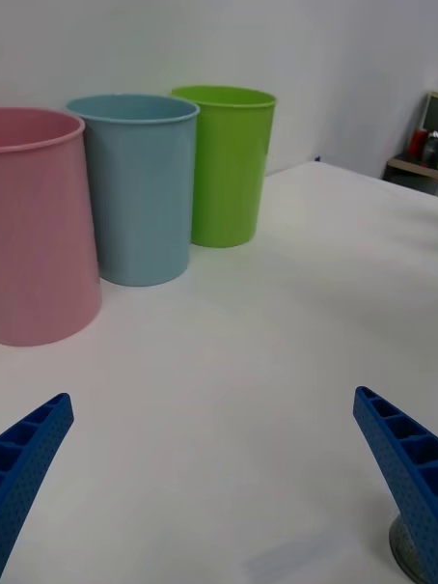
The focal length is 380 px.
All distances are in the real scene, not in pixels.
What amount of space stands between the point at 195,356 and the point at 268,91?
0.62 m

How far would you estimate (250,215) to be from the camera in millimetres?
639

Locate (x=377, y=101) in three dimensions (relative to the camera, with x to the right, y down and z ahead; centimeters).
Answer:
(51.1, -61.3, 121.9)

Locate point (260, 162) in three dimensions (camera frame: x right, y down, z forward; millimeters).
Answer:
(64, -201, 591)

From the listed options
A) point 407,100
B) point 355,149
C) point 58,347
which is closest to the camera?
point 58,347

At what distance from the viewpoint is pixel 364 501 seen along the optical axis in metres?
0.32

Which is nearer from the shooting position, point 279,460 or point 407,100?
point 279,460

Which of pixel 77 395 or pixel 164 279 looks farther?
pixel 164 279

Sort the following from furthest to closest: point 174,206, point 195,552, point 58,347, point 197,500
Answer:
point 174,206 > point 58,347 > point 197,500 > point 195,552

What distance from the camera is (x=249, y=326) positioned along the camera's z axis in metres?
0.49

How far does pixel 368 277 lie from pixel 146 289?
346 millimetres

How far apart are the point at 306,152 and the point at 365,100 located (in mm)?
313

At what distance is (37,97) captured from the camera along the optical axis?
464 millimetres

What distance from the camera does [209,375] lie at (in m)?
0.42

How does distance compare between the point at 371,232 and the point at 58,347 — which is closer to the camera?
the point at 58,347

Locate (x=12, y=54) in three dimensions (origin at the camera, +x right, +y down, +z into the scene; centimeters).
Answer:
(-23.4, -26.8, 42.4)

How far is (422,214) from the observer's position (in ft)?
2.69

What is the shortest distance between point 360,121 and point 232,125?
2.780ft

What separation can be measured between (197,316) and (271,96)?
36.5 cm

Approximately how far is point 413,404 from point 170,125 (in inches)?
15.86

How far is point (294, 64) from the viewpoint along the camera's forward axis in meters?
0.81

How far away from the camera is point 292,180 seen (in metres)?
0.93

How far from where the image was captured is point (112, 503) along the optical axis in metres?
0.30
